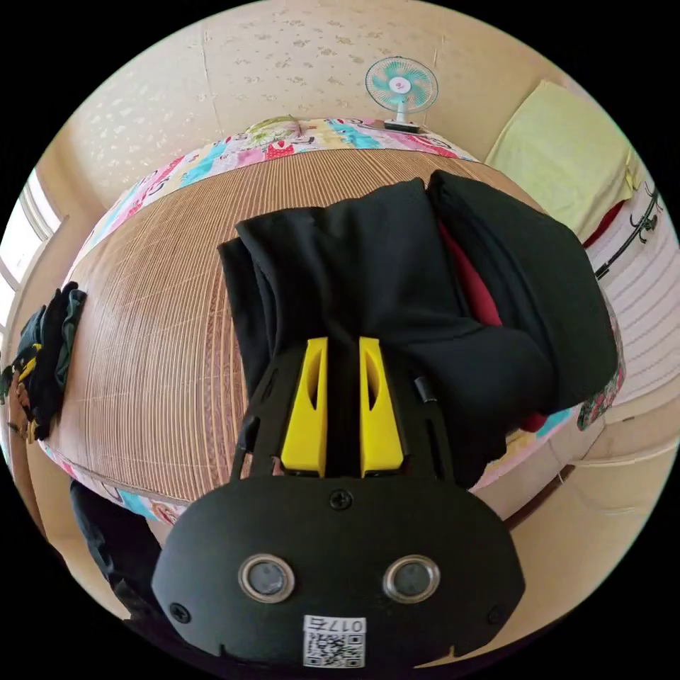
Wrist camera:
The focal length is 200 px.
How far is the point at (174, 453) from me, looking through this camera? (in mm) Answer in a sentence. Seen from the camera, the point at (174, 453) lies at a depth of 176 mm.
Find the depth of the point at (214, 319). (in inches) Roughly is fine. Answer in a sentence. The point at (214, 319) has a depth from the camera of 10 in.
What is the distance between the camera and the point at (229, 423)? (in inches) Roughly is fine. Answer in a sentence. The camera sees the point at (229, 423) at a depth of 8 in.
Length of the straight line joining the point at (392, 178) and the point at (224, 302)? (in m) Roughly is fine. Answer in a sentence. Measured in 3D, the distance from the point at (392, 178) to the point at (224, 302) is 0.55 m.
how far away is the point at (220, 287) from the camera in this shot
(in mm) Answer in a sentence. Measured from the camera, the point at (220, 287) is 272 mm away.
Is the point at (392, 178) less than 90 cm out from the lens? Yes.
